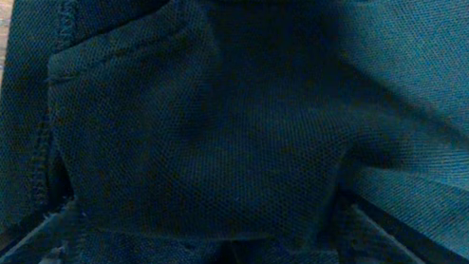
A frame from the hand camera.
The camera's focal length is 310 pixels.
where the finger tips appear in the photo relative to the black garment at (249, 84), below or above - Below
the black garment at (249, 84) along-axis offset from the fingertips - 1.8 cm
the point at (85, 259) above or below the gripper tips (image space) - Below
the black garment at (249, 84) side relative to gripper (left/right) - Right
